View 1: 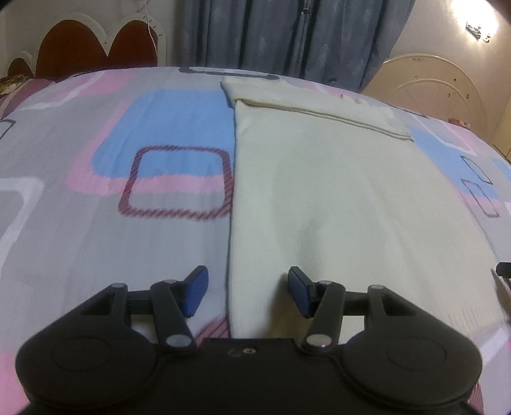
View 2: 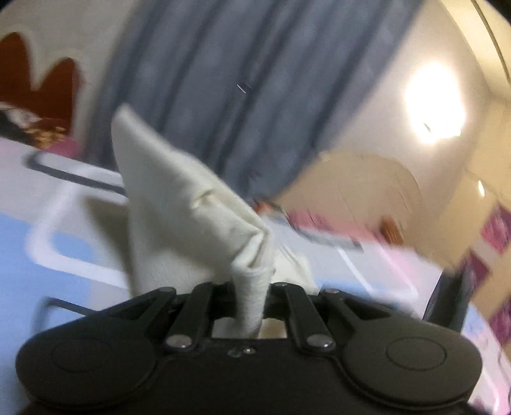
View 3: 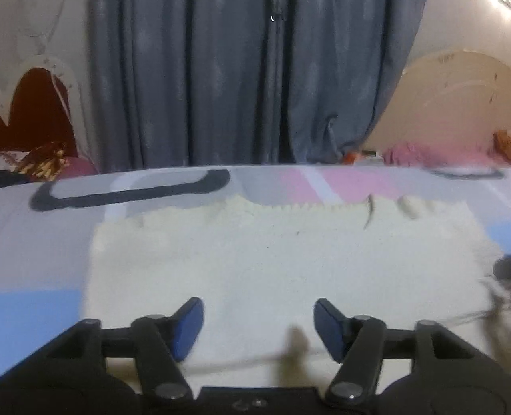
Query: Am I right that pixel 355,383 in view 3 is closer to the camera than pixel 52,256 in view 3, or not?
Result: Yes
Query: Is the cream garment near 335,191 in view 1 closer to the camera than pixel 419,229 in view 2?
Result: Yes
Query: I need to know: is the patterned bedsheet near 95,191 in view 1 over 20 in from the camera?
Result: No
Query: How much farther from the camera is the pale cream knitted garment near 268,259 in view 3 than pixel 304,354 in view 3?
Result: 2.7 in
